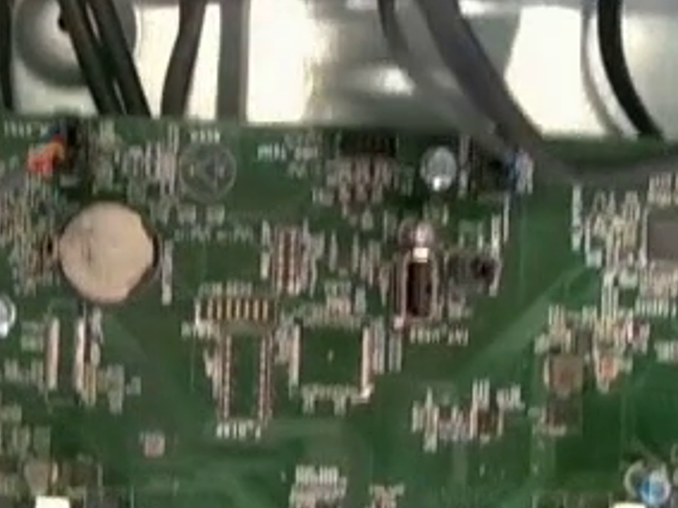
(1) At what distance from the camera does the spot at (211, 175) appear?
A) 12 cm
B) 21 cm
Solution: B
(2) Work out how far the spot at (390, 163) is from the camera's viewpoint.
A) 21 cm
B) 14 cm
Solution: A
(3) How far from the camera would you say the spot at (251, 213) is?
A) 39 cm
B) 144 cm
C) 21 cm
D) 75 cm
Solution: C
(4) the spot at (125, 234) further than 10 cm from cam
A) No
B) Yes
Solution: B
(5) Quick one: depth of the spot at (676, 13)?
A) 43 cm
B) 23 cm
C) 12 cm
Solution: B
